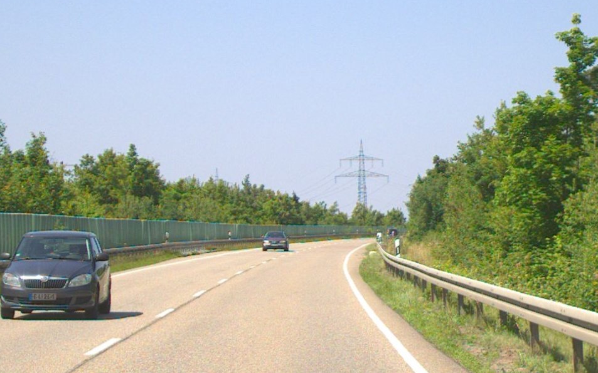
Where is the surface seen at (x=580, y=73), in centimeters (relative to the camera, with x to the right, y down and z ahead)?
(682, -274, 5231)

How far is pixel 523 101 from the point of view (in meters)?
64.9

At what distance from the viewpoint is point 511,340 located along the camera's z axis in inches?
1131

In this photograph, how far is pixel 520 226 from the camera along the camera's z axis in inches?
2442

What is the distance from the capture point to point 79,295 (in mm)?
36926

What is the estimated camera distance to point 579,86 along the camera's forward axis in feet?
173

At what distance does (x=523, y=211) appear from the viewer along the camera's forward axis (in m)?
64.6

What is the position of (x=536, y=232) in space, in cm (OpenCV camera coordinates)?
(641, 125, 5804)

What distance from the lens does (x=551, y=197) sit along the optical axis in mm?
53042

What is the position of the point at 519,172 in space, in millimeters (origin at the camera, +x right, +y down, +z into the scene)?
(6654, -418, 64738)

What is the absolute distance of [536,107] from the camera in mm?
52944

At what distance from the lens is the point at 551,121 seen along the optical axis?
52807 mm
